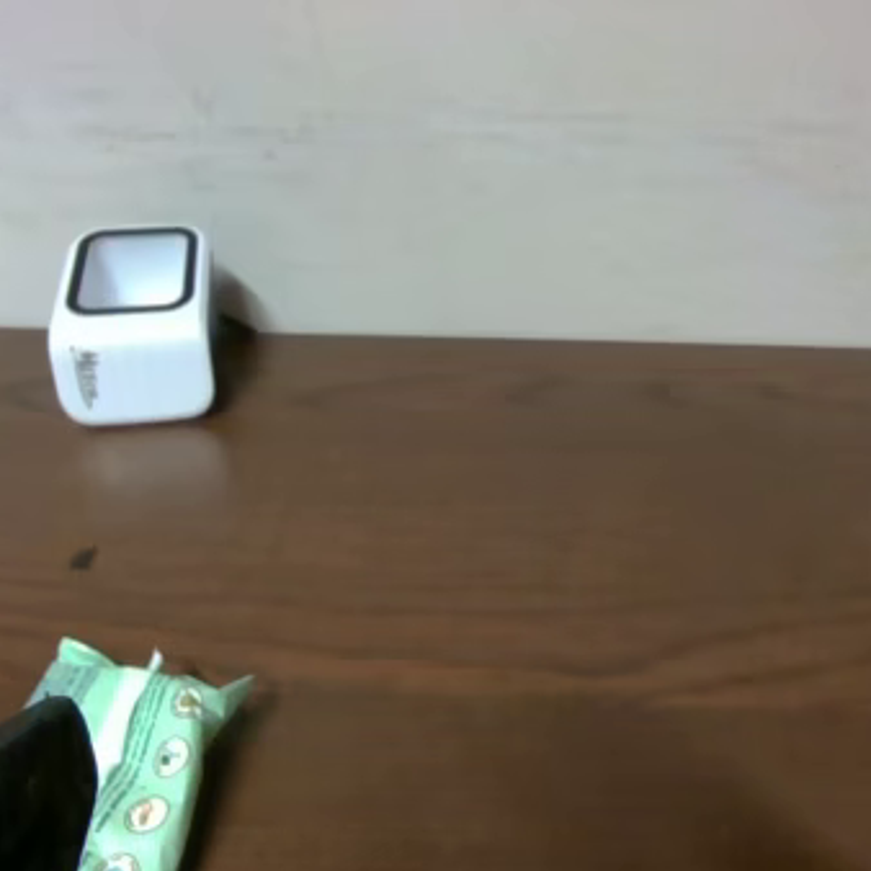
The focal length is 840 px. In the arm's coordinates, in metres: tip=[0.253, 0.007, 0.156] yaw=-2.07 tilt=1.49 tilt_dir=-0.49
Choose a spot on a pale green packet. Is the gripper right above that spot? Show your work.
Pale green packet: at (153, 712)
Where the gripper would land: below the picture
Offset right in the picture ~ -0.111 m
Offset up in the picture ~ 0.124 m
Picture right, in the arm's axes = (cos(yaw), sin(yaw)) = (cos(-2.07), sin(-2.07)) = (-0.479, -0.878)
Picture up, in the arm's axes = (-sin(yaw), cos(yaw)) = (0.878, -0.479)
Move = offset right * picture right + offset up * picture up = -0.111 * (-0.479, -0.878) + 0.124 * (0.878, -0.479) = (0.162, 0.038) m
New position = tip + move = (0.253, 0.007) + (0.162, 0.038) = (0.415, 0.045) m
Distance to move = sqrt(0.162**2 + 0.038**2) = 0.166 m
Lined up (within 0.02 m)? 0.166 >= 0.02, so no
